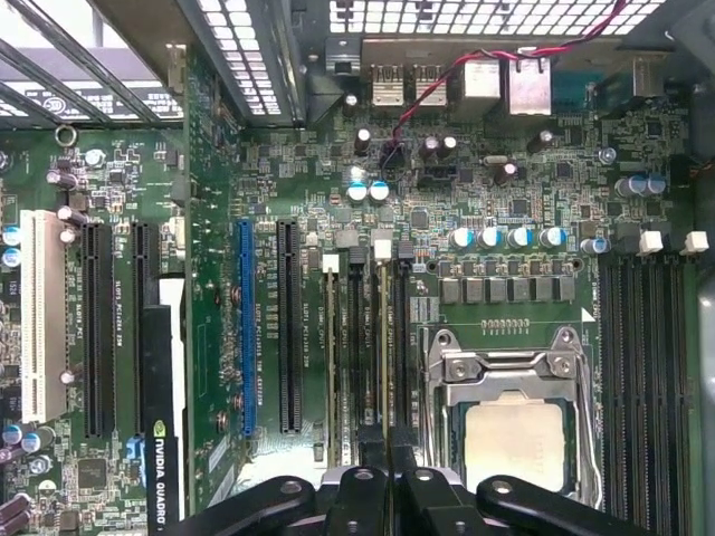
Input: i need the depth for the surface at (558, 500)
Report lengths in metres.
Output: roughly 0.101 m
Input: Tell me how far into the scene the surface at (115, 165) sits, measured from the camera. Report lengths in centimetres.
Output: roughly 19.2 cm
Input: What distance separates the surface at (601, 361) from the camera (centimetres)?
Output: roughly 19.9 cm
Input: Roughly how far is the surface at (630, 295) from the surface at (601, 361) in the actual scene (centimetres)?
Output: roughly 3.2 cm
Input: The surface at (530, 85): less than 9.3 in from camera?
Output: yes
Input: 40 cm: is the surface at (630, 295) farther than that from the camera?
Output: no
